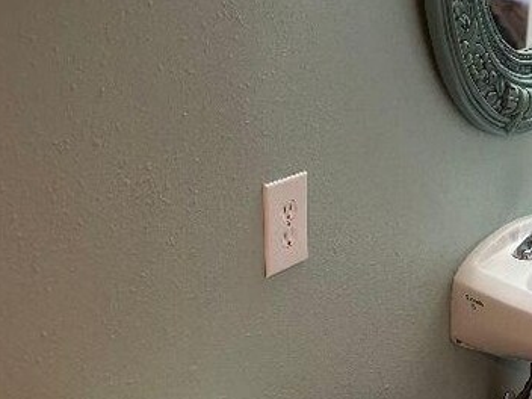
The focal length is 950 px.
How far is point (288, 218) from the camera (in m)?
1.252
